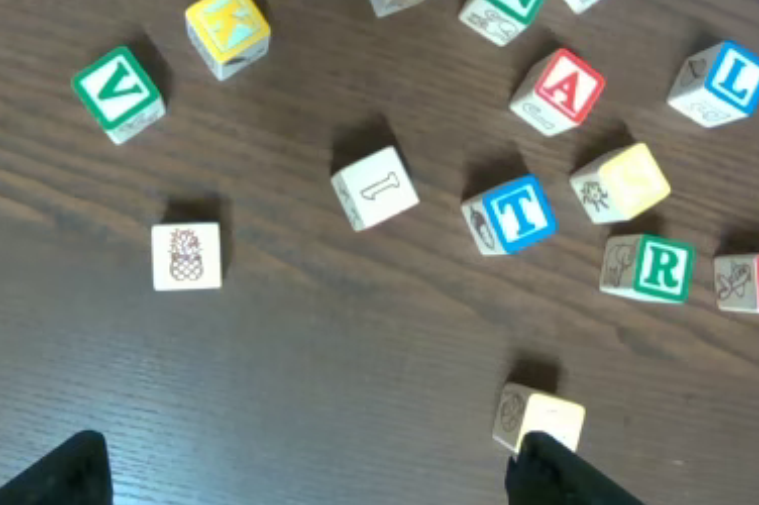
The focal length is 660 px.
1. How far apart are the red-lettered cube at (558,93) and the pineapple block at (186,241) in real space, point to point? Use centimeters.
about 20 cm
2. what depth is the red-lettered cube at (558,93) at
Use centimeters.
about 32 cm
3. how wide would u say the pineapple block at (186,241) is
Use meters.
about 0.03 m
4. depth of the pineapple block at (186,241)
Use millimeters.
about 298 mm
